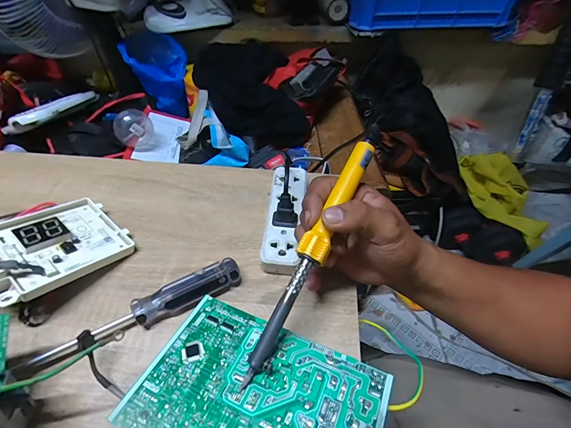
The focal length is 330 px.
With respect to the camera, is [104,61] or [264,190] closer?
[264,190]

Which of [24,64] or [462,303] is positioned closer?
[462,303]

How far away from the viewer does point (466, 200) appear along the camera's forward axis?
114.3cm

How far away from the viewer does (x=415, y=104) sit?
3.405ft

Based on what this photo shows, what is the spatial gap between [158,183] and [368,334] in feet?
2.804

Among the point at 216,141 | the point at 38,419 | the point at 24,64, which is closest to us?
the point at 38,419

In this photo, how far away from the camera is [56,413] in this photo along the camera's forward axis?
261 mm

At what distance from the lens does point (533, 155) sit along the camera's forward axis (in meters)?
1.317

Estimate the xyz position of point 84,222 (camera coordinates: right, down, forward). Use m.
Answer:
(-0.222, 0.010, 0.362)

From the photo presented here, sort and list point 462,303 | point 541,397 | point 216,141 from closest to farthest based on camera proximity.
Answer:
point 462,303, point 541,397, point 216,141

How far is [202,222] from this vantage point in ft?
1.281

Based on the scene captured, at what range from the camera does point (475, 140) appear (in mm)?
1315

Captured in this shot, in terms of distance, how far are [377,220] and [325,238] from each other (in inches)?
1.75

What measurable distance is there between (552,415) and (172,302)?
0.436 meters

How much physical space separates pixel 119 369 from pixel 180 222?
0.165 m

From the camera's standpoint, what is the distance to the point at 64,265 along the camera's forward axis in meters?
0.314

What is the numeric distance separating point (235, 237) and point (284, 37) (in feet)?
2.841

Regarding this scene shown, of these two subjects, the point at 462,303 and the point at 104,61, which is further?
the point at 104,61

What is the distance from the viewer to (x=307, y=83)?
851mm

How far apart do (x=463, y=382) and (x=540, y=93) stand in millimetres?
1259

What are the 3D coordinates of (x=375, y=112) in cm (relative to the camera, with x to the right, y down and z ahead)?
(27.9, -31.6, 101.6)

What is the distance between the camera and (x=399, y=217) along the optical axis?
284mm

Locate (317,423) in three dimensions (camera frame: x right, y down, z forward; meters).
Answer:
(0.022, 0.146, 0.228)
